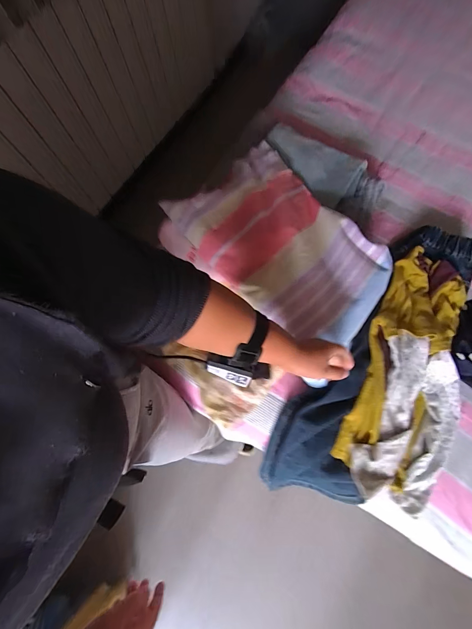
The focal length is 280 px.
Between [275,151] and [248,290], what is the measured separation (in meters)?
0.346

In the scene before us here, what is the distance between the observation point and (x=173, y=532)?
3.413ft

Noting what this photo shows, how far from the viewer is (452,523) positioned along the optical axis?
0.535 m

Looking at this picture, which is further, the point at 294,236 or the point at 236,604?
the point at 236,604

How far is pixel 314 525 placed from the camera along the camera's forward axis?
40.54 inches

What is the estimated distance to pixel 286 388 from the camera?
1.897 ft

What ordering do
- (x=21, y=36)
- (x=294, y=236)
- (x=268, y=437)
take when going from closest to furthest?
(x=294, y=236) < (x=268, y=437) < (x=21, y=36)

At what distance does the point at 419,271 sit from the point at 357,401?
31.4 cm

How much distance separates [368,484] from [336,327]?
286 millimetres

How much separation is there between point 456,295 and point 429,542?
51.7cm

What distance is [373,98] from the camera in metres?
0.832

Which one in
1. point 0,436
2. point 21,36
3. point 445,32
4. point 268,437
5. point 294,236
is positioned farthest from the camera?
point 445,32

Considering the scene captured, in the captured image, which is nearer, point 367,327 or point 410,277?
point 367,327

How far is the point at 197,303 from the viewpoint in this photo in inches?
12.07

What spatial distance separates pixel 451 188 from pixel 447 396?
21.26 inches

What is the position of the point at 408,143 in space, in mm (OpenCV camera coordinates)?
(478, -473, 782)

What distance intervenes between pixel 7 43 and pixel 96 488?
999 millimetres

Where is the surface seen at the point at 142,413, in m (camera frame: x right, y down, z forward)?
(-0.159, 0.167, 0.480)

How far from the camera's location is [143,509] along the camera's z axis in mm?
1035

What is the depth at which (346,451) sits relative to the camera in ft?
1.755

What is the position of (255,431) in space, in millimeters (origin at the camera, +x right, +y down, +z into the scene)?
(42, 248, 600)

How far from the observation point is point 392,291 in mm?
597
